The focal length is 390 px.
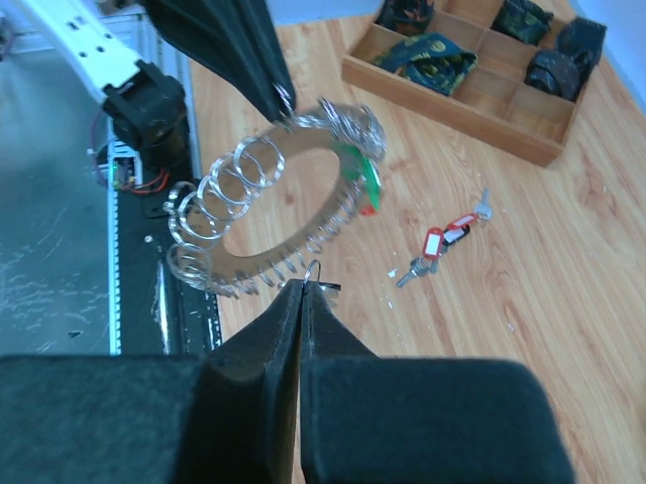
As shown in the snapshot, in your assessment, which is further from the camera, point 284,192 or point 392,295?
point 284,192

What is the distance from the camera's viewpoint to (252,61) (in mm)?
158

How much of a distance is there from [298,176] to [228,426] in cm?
53.5

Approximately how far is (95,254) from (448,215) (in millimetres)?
477

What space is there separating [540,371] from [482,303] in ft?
0.333

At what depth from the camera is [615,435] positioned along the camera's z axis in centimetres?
44.2

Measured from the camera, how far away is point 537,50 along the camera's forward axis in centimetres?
61.3

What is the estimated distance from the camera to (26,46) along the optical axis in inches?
25.67

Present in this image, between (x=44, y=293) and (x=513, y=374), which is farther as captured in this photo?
(x=44, y=293)

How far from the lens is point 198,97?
0.619 m

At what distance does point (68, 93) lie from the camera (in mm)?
621

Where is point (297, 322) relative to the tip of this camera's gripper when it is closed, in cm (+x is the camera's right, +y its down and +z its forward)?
(0.0, 0.2, -4.6)

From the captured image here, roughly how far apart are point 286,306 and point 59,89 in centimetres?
70.4

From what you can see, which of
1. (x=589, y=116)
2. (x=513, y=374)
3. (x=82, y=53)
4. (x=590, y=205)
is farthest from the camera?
(x=589, y=116)

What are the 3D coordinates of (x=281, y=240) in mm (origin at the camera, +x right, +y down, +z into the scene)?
(-52, 1, 527)

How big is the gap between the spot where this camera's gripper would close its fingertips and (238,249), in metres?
0.384

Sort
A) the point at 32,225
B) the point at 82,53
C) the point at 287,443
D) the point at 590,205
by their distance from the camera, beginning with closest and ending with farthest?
the point at 287,443
the point at 82,53
the point at 32,225
the point at 590,205

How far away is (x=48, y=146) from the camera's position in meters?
0.576

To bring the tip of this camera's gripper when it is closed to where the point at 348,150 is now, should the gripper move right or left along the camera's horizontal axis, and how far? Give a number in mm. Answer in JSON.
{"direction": "right", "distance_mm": 20}

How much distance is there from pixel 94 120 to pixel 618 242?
78.4cm

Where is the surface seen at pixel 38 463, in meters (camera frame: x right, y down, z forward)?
(-0.020, 0.016, 0.028)

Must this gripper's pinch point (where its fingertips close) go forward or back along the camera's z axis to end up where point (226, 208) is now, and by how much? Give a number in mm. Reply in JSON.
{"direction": "forward", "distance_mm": 36}

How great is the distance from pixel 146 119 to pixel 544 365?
1.802 feet

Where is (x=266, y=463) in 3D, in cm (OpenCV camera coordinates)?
(-0.9, 3.9, 6.8)

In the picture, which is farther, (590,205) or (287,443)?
(590,205)

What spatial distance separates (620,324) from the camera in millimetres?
494

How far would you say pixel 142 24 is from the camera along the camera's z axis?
67.3 cm
